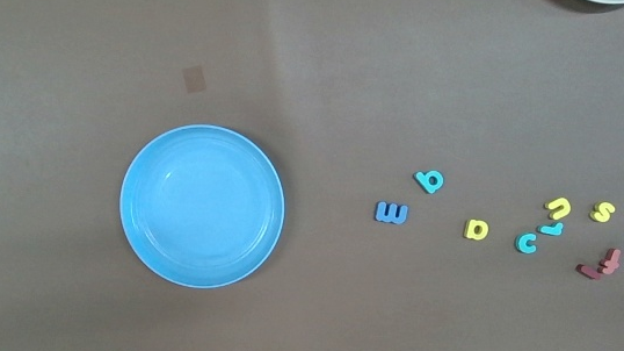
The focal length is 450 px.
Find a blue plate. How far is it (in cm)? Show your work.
Location: (202, 193)
Edges: (120, 206), (283, 206)
Span in pixels = 283 - 120 = 163 px
True span ~ 19.8 cm
Depth = focal length * true span / span in pixels = 450 * 19.8 / 163 = 54.7 cm
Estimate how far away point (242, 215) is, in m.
0.559
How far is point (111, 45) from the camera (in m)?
0.541
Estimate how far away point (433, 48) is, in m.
0.532
